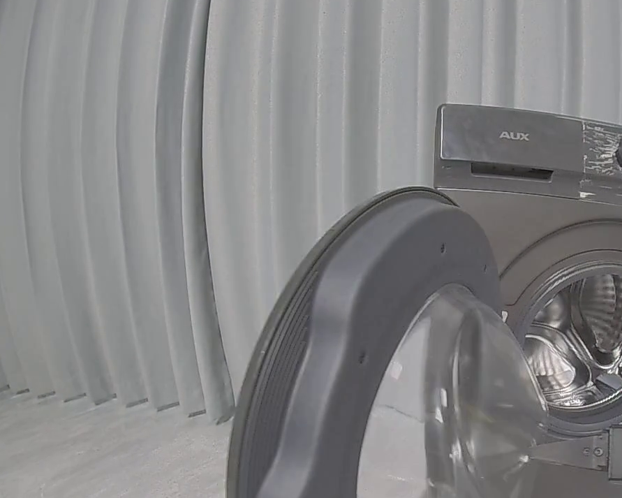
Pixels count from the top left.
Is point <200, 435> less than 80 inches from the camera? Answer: yes
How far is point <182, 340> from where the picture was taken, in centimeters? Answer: Somewhere near 123.4 centimeters.
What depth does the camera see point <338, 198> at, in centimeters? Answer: That's 108.1 centimeters.
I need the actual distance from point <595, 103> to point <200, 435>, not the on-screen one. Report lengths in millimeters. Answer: About 1637 millimeters, straight-line.
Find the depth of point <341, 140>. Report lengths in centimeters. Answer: Roughly 105.5 centimeters.
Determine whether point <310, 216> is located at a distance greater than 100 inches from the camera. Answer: no
